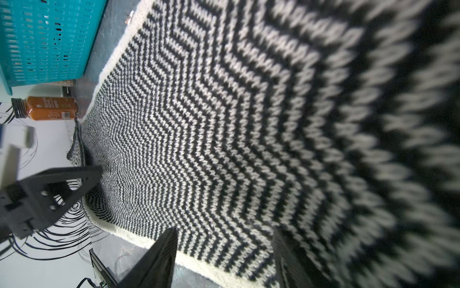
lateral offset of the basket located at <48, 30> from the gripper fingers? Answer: 23.2 cm left
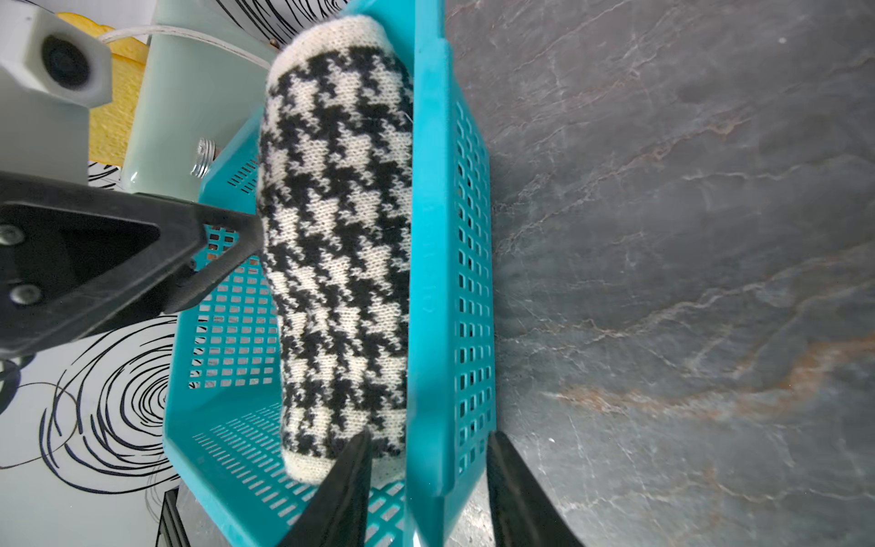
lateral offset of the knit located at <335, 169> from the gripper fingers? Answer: 4.9 cm left
